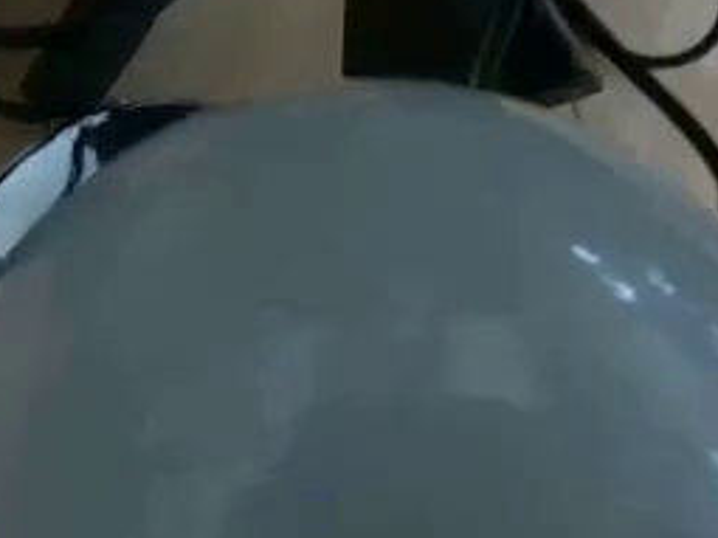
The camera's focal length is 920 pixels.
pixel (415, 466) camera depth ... 5.5 cm
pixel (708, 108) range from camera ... 27.3 cm
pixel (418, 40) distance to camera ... 10.7 cm
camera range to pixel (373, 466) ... 5.5 cm
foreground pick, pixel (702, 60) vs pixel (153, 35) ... Pixel (153, 35)
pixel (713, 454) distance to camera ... 5.7 cm
